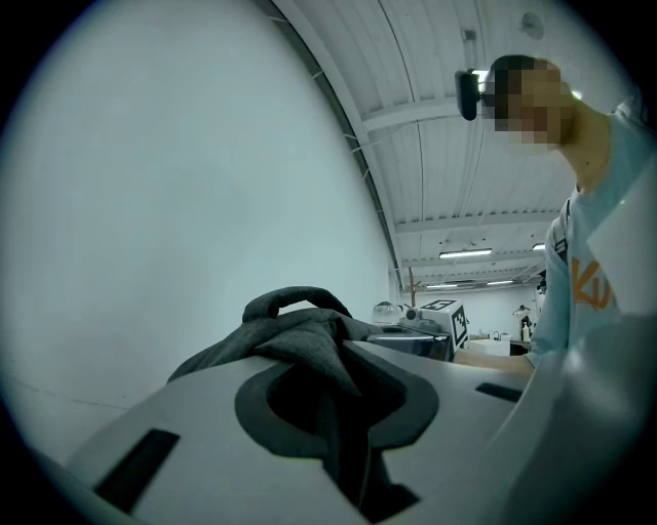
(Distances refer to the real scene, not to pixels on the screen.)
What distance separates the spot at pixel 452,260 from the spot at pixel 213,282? approx. 480.9cm
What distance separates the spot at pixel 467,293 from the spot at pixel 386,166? approx. 618.1cm
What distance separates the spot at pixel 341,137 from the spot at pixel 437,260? approx. 403.3cm
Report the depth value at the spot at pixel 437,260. approx. 381.0cm
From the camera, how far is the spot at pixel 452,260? approx. 355.4cm
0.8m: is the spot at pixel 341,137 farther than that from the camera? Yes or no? yes
